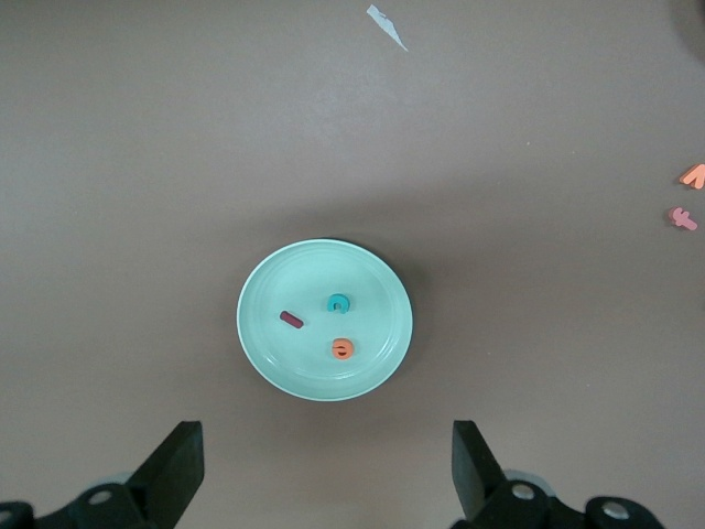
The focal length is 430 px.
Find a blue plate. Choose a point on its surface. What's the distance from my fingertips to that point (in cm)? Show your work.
Where the fingertips would meet: pixel (329, 430), depth ≈ 16.4 cm
Blue plate: pixel (294, 281), depth ≈ 48.8 cm
Ahead = object depth − fingertip depth = 48.8 − 16.4 = 32.4 cm
Right of the fingertips ≈ -6.0 cm
Down from the fingertips ≈ -4.8 cm
Distance = √(ahead² + right² + down²) = √(32.4² + (-6.0)² + (-4.8)²) = 33.3 cm
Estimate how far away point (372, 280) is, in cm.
48.5
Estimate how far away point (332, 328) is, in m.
0.504
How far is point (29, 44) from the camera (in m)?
0.428
